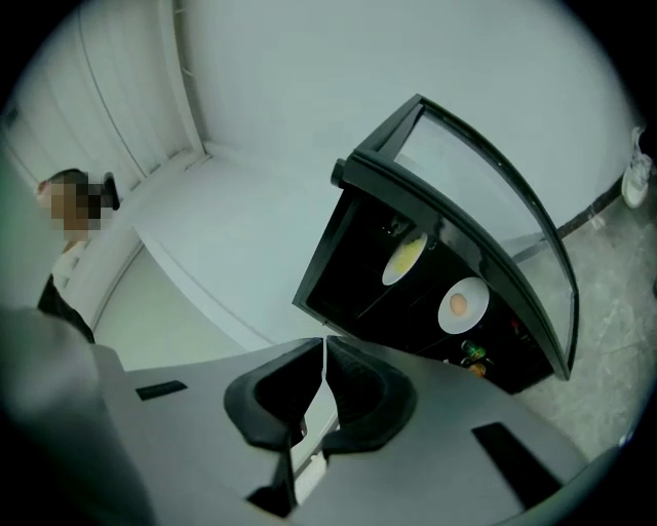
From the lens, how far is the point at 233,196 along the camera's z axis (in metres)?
1.018

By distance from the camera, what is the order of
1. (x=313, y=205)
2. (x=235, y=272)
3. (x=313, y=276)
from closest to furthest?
(x=313, y=276) < (x=235, y=272) < (x=313, y=205)

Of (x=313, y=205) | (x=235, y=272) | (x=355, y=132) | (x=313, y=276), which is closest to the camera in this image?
(x=313, y=276)

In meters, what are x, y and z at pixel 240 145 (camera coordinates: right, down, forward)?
(-0.697, -0.926, 0.973)

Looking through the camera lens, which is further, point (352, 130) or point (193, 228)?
point (193, 228)

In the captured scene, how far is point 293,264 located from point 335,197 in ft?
1.653

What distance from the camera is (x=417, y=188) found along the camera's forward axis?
14.1 centimetres

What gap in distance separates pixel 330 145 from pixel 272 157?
470 mm

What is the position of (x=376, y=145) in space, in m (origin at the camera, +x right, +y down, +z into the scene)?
(0.056, -0.135, 0.152)

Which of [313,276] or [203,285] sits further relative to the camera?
[203,285]

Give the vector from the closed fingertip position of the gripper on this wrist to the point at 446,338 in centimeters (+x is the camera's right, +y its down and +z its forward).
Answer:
(29.9, 13.9, 19.9)

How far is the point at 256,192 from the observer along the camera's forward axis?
3.453 feet

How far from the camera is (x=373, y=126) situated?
22.27 inches

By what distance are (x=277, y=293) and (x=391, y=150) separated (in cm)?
79.7

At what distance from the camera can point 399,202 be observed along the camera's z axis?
0.537 ft

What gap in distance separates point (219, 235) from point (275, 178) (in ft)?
1.943

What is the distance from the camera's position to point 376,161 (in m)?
0.142

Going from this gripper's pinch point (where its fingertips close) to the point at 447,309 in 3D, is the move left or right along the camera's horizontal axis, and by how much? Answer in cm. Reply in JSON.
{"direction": "right", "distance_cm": 31.9}

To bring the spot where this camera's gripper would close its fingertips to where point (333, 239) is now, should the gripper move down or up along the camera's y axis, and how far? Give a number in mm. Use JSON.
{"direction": "up", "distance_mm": 91}

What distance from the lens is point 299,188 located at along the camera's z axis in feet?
3.436

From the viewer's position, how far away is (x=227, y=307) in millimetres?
726

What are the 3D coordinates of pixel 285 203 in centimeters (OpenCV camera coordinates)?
(-29.7, -40.4, 104.0)

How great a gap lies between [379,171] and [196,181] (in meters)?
1.644

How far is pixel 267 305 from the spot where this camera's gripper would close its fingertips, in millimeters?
758

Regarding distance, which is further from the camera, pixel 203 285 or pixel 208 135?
pixel 208 135

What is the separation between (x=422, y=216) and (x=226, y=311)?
2.983 feet

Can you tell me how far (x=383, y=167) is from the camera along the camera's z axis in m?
0.143
